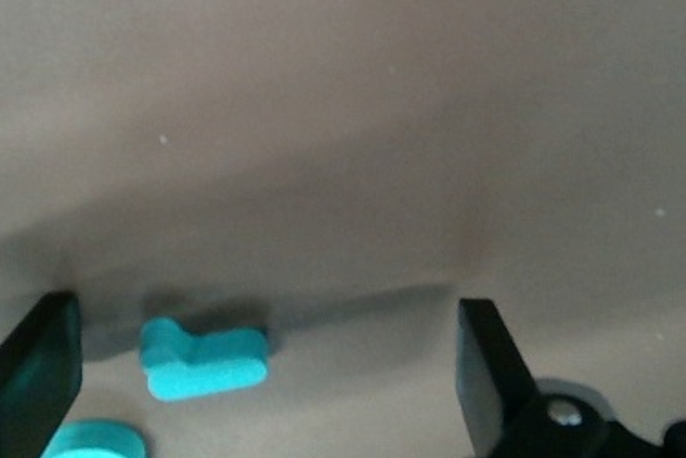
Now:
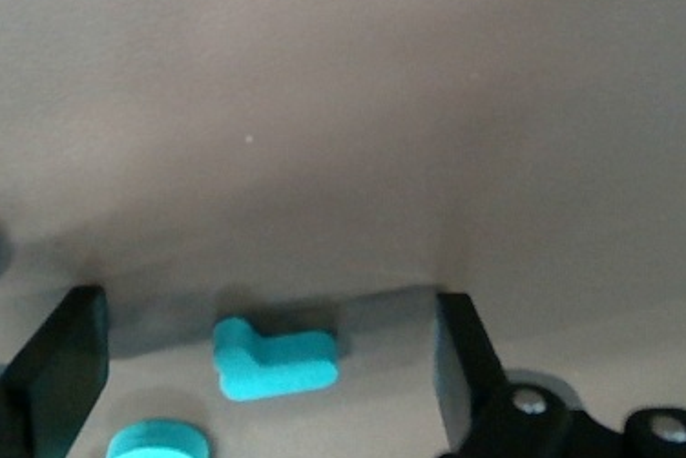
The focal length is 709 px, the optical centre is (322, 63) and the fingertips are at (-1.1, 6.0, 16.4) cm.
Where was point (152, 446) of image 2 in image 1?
[84, 447]
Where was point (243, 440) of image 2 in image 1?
[180, 438]
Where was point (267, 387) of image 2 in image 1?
[196, 386]
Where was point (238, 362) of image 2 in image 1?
[165, 361]
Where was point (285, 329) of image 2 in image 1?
[217, 327]
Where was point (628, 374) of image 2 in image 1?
[585, 349]
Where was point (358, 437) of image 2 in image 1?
[296, 430]
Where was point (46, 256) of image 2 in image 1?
out of view
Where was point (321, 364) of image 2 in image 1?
[250, 361]
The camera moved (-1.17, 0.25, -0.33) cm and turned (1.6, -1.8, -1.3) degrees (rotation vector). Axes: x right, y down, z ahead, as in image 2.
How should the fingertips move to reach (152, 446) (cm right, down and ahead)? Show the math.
Same point in image 1: (84, 447)
Lens distortion: small
With the camera's turn undone = (84, 447) rotated by (-1.6, 1.8, 1.3) degrees = (96, 464)
Shift in x = 96 - 152 = -56 px
Pixels from centre = 96 - 322 = -226 px
Depth = (focal length * move right - pixels from centre * move ahead) / shift = (709 * (-1.17) - (-226) * (-0.33)) / (-56) = (-829.53 - 74.58) / (-56) = -904.11 / (-56) = 16.1 cm
Right of the camera = (x - centre x) * depth / focal length = (152 - 322) * 16.1 / 709 = -3.9 cm
Down from the camera = (y - centre y) * depth / focal length = (446 - 63) * 16.1 / 709 = 8.7 cm
Offset = (right, down, depth) - fingertips = (-3.9, 8.7, 16.1) - (-1.1, 6.0, 16.4) = (-2.8, 2.7, -0.3) cm
Is that point where the fingertips would close? no
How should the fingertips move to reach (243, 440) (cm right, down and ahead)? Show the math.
Same point in image 1: (180, 438)
Lens distortion: small
With the camera's turn undone = (180, 438) rotated by (-1.6, 1.8, 1.3) degrees = (192, 458)
Shift in x = 192 - 243 = -51 px
Pixels from centre = 192 - 322 = -130 px
Depth = (focal length * move right - pixels from centre * move ahead) / shift = (709 * (-1.17) - (-130) * (-0.33)) / (-51) = (-829.53 - 42.9) / (-51) = -872.43 / (-51) = 17.1 cm
Right of the camera = (x - centre x) * depth / focal length = (243 - 322) * 17.1 / 709 = -1.9 cm
Down from the camera = (y - centre y) * depth / focal length = (440 - 63) * 17.1 / 709 = 9.1 cm
Offset = (right, down, depth) - fingertips = (-1.9, 9.1, 17.1) - (-1.1, 6.0, 16.4) = (-0.8, 3.1, 0.7) cm
Is that point where the fingertips would close? no
